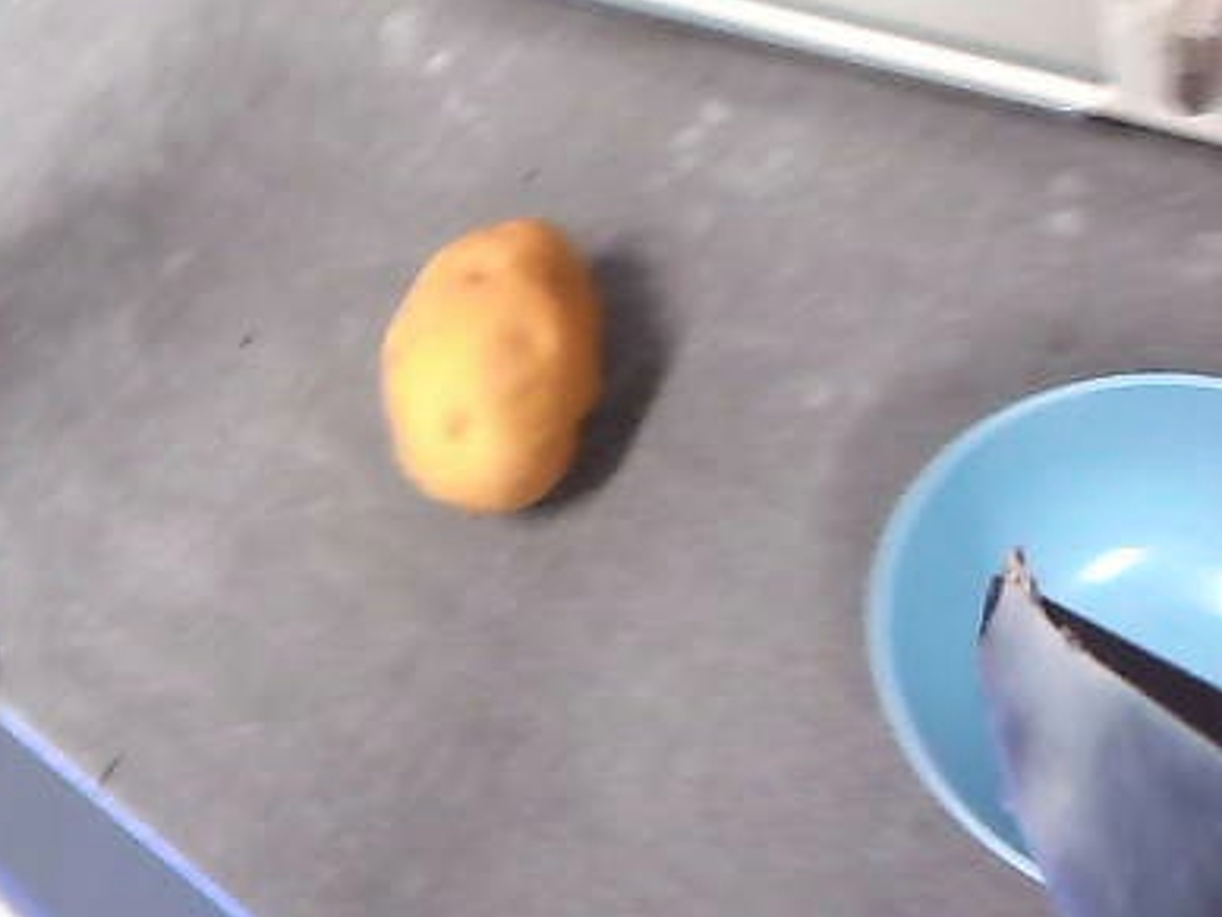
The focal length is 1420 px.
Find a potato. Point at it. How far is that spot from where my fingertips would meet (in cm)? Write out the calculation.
Where the fingertips would meet: at (490, 612), depth ≈ 13.4 cm
Potato: at (489, 345), depth ≈ 40.8 cm
Ahead = object depth - fingertip depth = 40.8 - 13.4 = 27.4 cm
Right of the fingertips ≈ -0.1 cm
Down from the fingertips ≈ -2.4 cm
Straight-line distance = √(ahead² + right² + down²) = √(27.4² + (-0.1)² + (-2.4)²) = 27.5 cm
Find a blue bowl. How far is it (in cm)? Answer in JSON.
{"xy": [1217, 518], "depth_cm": 34.4}
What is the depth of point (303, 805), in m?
0.418
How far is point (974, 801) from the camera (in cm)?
30.6
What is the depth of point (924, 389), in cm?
41.0
